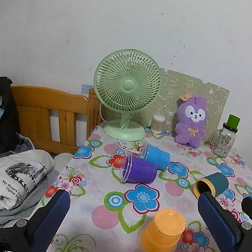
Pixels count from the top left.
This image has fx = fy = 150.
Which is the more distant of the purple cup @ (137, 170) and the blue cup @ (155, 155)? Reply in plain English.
From the camera's viewpoint, the farther of the purple cup @ (137, 170) and the blue cup @ (155, 155) is the blue cup.
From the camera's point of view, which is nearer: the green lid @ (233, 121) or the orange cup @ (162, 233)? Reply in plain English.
For the green lid @ (233, 121) versus the orange cup @ (162, 233), closer to the camera is the orange cup.
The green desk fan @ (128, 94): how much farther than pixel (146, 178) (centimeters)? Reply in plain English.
The camera's distance to the green desk fan @ (128, 94) is greater than its distance to pixel (146, 178) by 11.9 cm.
